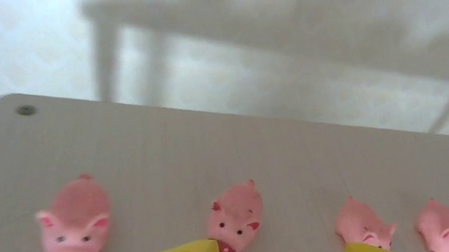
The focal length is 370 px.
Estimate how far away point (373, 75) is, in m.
0.526
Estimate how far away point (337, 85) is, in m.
0.523
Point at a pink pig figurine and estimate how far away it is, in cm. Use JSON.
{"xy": [74, 225], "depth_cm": 18.4}
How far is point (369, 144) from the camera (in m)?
0.369
